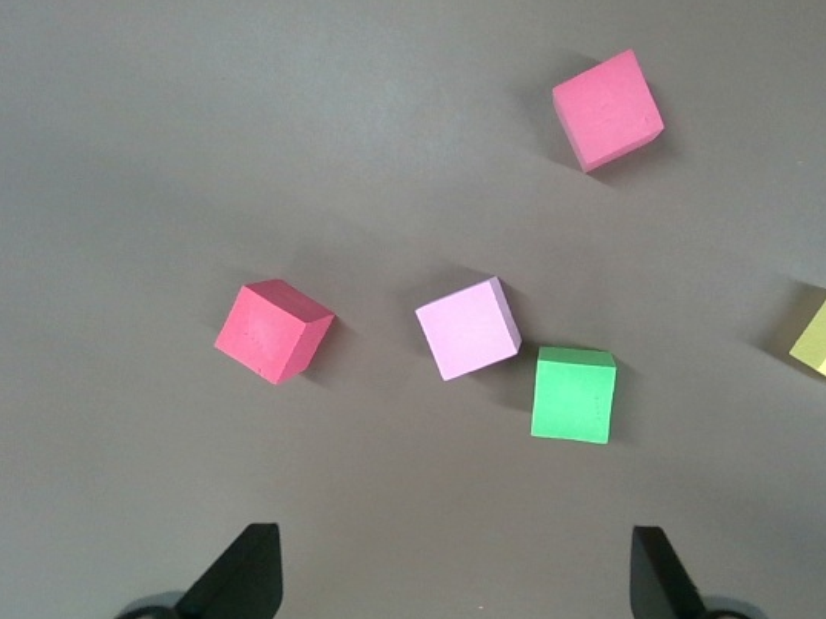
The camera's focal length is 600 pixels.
offset to the block located at (605, 106), gripper frame: Right by 9 centimeters, up by 20 centimeters, forward by 27 centimeters.
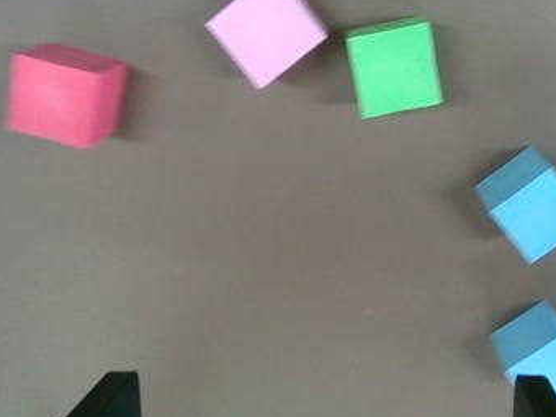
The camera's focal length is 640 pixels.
offset to the light blue block located at (527, 197), gripper frame: Right by 14 centimeters, up by 1 centimeter, forward by 34 centimeters.
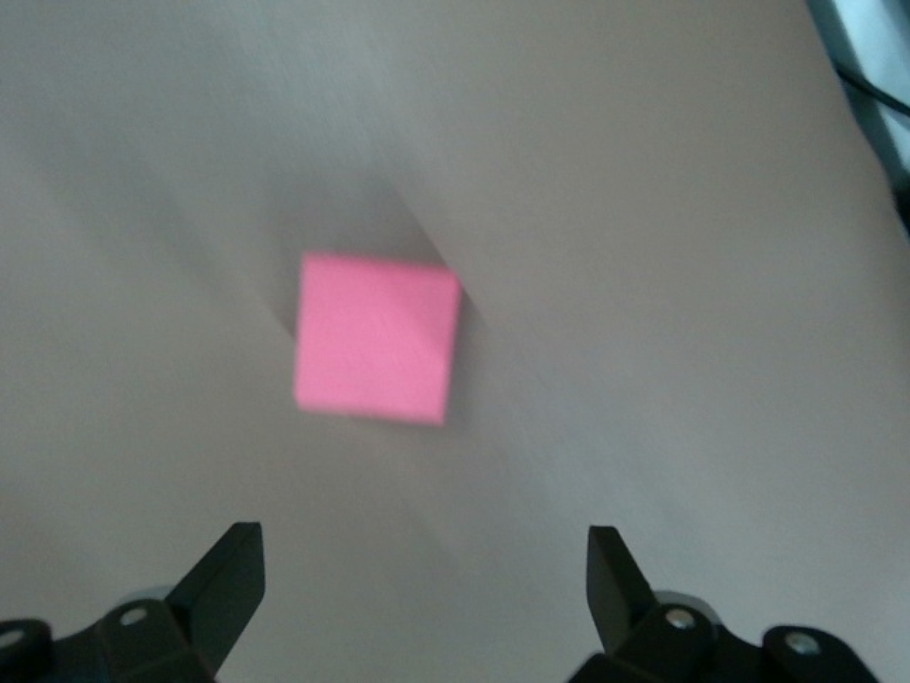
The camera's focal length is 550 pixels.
offset to the pale pink block located at (377, 320), gripper frame: Left by 2 centimeters, up by 7 centimeters, forward by 6 centimeters.
